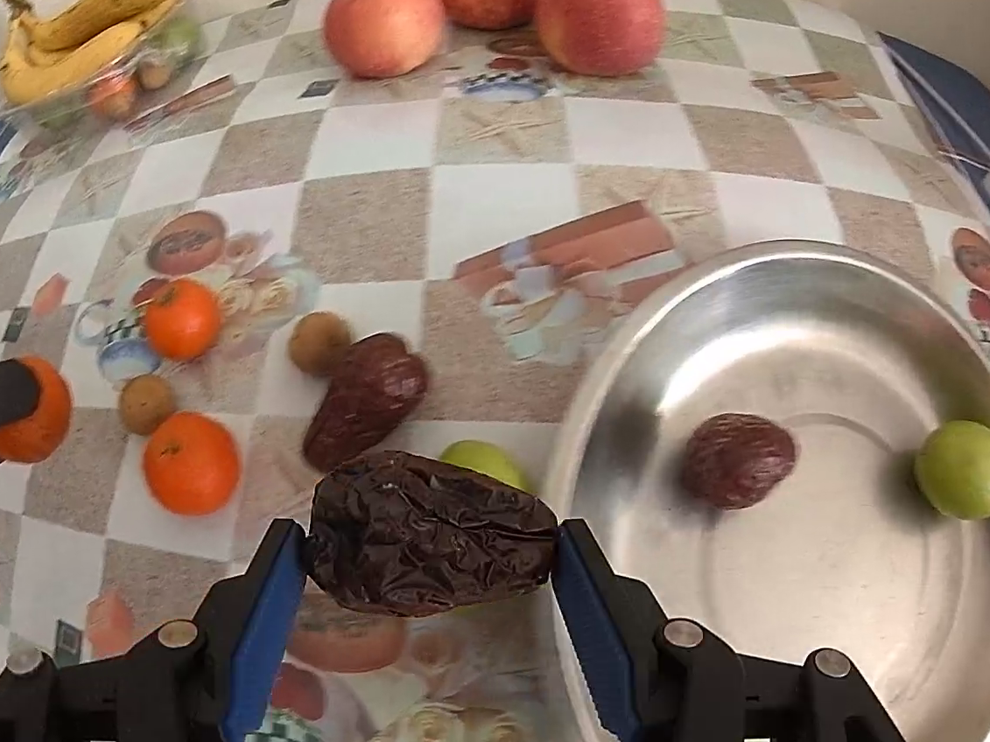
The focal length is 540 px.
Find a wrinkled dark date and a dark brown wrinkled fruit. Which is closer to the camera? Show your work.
Wrinkled dark date: pixel (409, 535), depth ≈ 10.3 cm
Dark brown wrinkled fruit: pixel (740, 457), depth ≈ 14.7 cm
Depths: 10.3 < 14.7
Answer: wrinkled dark date
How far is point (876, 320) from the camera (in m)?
0.164
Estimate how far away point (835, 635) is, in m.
0.140
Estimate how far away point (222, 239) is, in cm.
25.2
